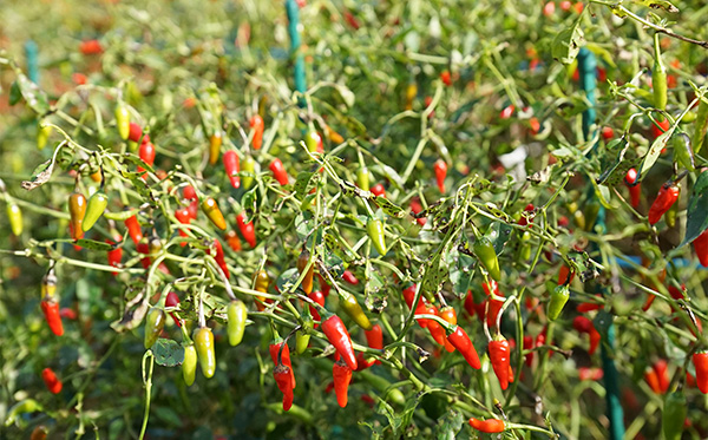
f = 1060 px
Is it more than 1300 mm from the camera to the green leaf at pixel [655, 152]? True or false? False
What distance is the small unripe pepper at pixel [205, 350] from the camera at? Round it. 61 cm
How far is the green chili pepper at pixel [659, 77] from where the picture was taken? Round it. 66 cm
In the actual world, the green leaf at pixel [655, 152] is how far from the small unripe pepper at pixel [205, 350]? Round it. 29 cm
